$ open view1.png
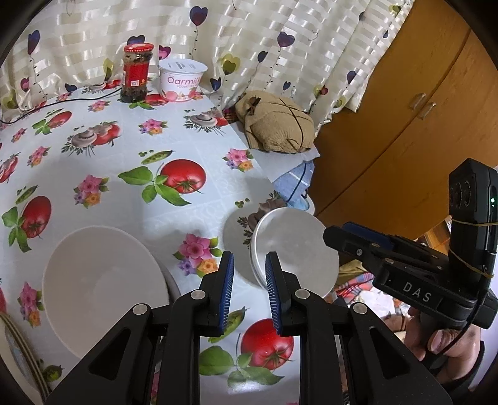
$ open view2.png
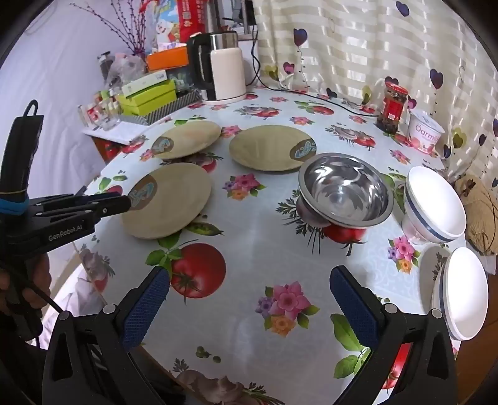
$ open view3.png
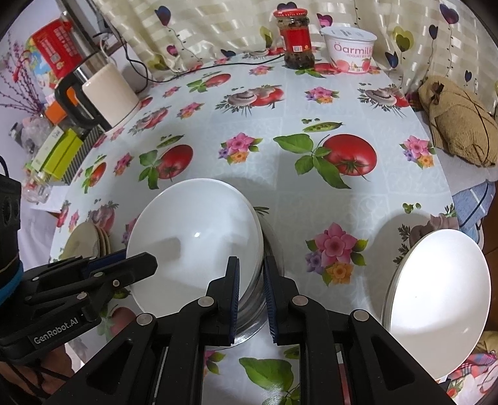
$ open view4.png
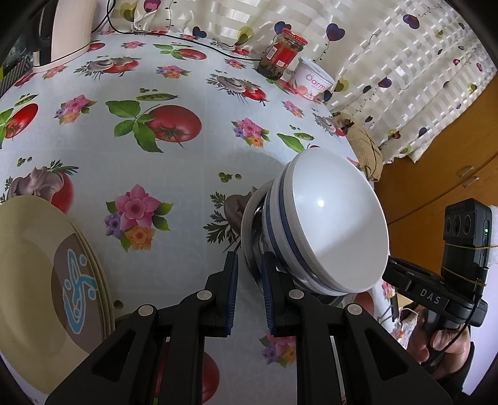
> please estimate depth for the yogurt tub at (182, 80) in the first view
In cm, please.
32.2
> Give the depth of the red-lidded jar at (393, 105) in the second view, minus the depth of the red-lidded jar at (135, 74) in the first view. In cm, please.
4.6
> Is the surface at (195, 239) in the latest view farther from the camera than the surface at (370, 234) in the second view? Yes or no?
No
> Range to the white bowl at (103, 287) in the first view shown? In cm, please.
11.5
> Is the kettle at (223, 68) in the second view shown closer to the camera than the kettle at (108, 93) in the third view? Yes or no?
No
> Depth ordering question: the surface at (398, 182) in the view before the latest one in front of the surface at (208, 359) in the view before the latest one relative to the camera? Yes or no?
No
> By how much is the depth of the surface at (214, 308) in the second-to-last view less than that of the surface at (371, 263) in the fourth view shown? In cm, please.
4.2
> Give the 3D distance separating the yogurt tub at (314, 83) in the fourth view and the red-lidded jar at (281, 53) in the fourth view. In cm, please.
11.1
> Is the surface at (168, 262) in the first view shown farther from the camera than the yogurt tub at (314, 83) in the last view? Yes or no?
No
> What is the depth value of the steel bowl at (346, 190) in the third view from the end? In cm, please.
24.9
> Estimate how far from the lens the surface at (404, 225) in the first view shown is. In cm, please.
65.2
